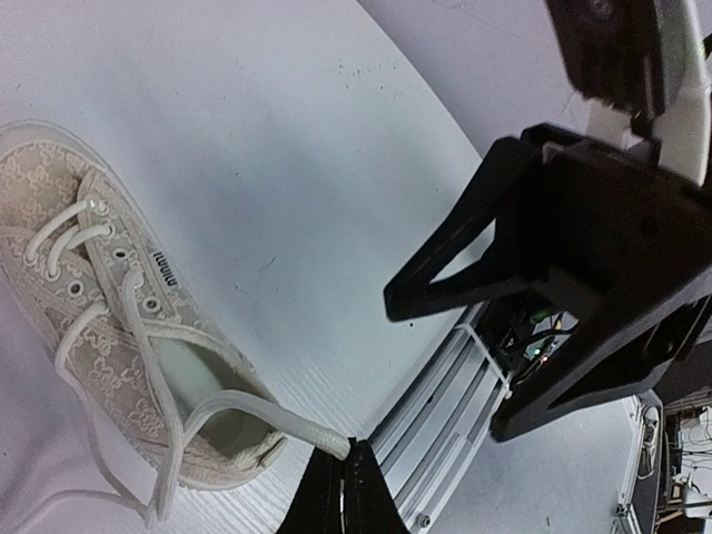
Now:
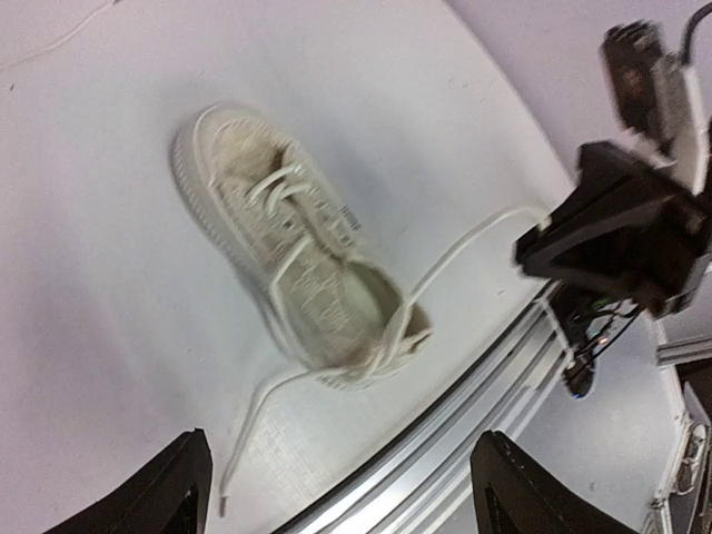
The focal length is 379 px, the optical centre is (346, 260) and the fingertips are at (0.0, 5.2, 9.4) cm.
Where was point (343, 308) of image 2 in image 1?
[152, 409]
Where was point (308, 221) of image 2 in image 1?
[99, 283]
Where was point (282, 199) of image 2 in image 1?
[69, 252]
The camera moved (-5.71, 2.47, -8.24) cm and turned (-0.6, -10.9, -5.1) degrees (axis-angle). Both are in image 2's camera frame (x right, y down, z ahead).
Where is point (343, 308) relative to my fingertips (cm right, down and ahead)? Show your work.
In image 1: (152, 409)
Lens distortion: too large to triangulate
Estimated depth ≈ 23.3 cm
Right of the camera = (x - centre x) · depth / focal length = (343 - 346) · 23.3 / 379 = -0.2 cm
Down from the camera = (y - centre y) · depth / focal length = (308 - 260) · 23.3 / 379 = 3.0 cm
From the fingertips = (right, down, depth) - fingertips = (-0.2, 3.0, 23.3) - (0.0, 5.2, 9.4) = (-0.2, -2.2, 13.9) cm
Between the fingers? no
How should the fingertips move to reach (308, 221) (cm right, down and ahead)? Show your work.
In image 1: (99, 283)
Lens distortion: too large to triangulate
Estimated depth ≈ 24.6 cm
Right of the camera = (x - centre x) · depth / focal length = (308 - 346) · 24.6 / 379 = -2.5 cm
Down from the camera = (y - centre y) · depth / focal length = (221 - 260) · 24.6 / 379 = -2.5 cm
From the fingertips = (right, down, depth) - fingertips = (-2.5, -2.5, 24.6) - (0.0, 5.2, 9.4) = (-2.5, -7.7, 15.2) cm
Between the fingers? no
